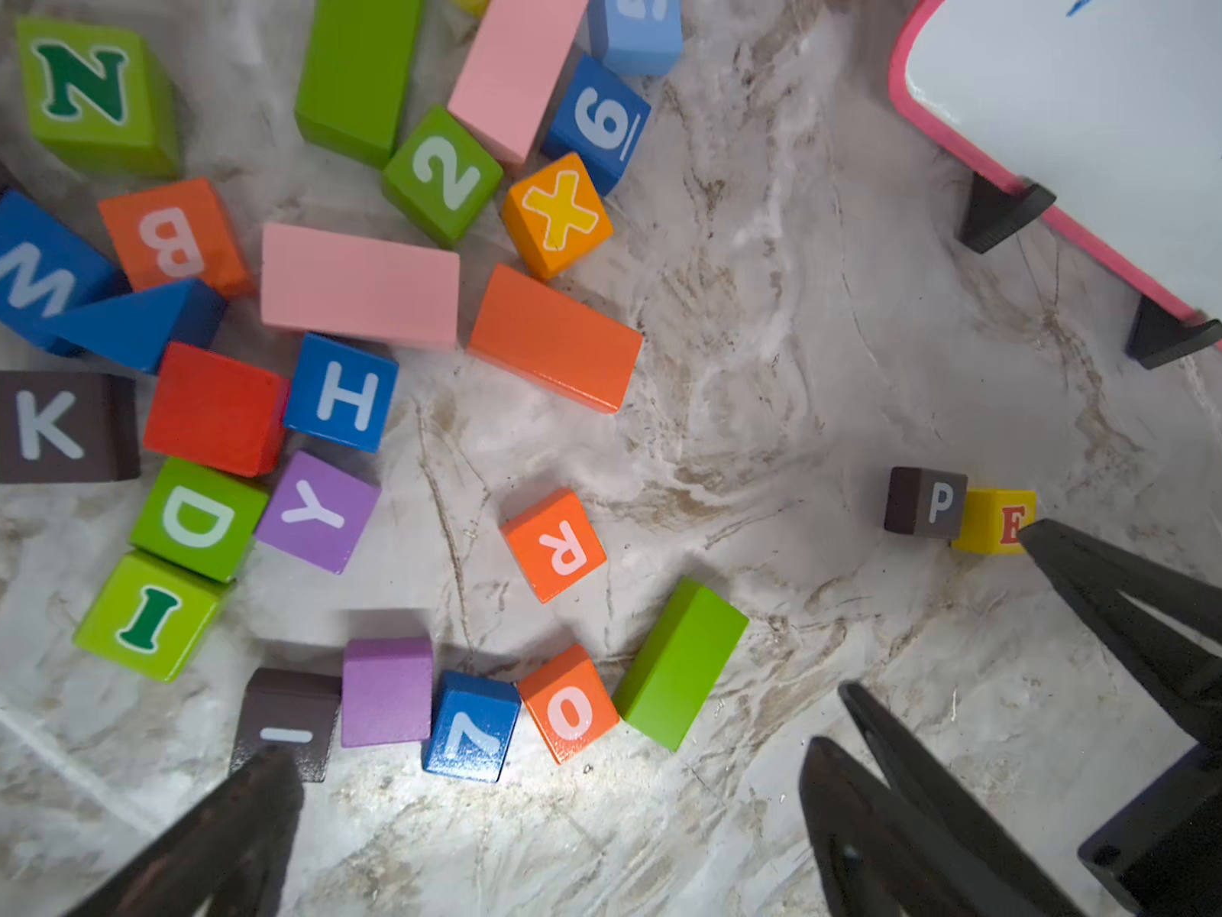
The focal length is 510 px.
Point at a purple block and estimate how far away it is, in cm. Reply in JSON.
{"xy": [387, 666], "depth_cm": 17.6}
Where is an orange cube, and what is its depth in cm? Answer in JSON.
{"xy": [169, 224], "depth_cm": 15.1}
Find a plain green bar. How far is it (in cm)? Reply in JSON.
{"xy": [362, 43], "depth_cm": 16.0}
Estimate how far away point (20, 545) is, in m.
0.158
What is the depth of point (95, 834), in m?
0.169
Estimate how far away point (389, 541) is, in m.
0.188
